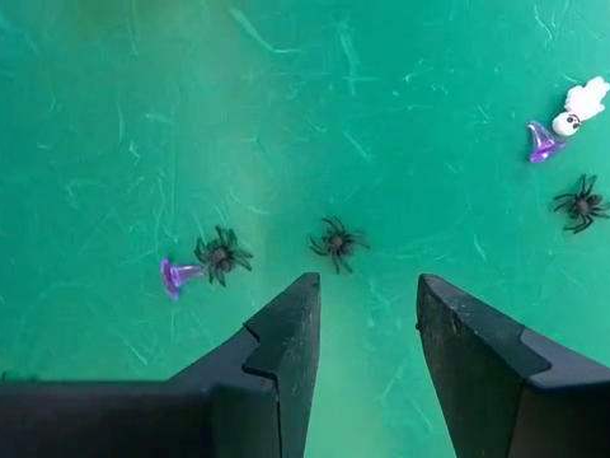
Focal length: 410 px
Query: Depth estimate for the spot at pixel (9,101), please. Give it in cm. Number only.
Result: 25.3
Query: please estimate depth for the spot at pixel (294,78)
Give it in cm. Number only.
Result: 23.7
Query: How far into the scene is the spot at pixel (338,275), counting from the camera, in cm? Number only.
Result: 24.2
